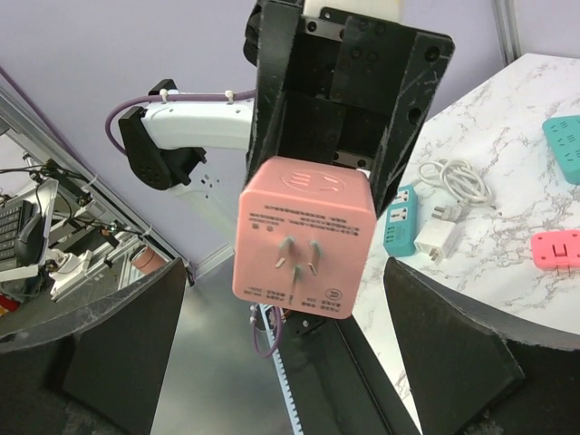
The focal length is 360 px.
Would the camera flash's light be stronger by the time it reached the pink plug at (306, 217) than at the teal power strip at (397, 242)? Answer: Yes.
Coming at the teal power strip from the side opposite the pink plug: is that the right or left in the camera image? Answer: Right.
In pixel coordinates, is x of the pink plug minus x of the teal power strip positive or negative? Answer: Negative.
